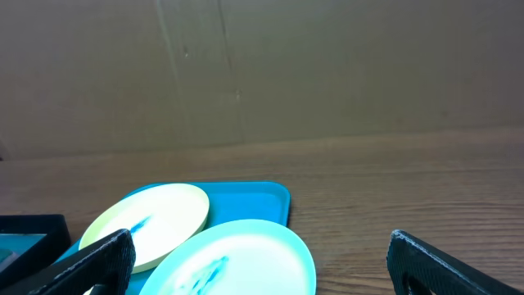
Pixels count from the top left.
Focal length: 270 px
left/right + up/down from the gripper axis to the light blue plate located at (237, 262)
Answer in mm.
Move 26 mm to the left and 180 mm down.

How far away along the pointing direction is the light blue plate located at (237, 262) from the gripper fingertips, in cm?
Still 15.3 cm.

